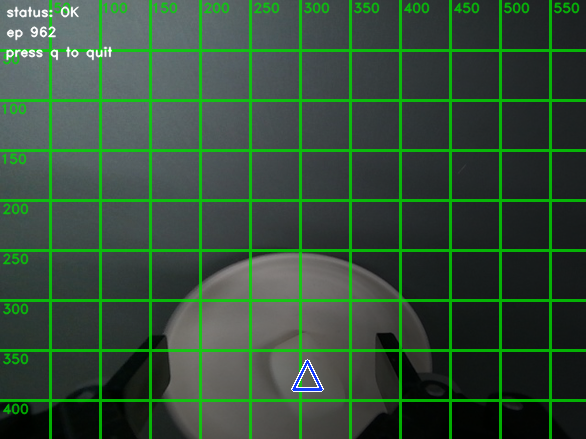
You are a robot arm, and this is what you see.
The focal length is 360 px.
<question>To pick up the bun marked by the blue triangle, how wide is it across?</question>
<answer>~1.8 in.</answer>
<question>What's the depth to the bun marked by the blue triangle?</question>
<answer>~11.0 in.</answer>
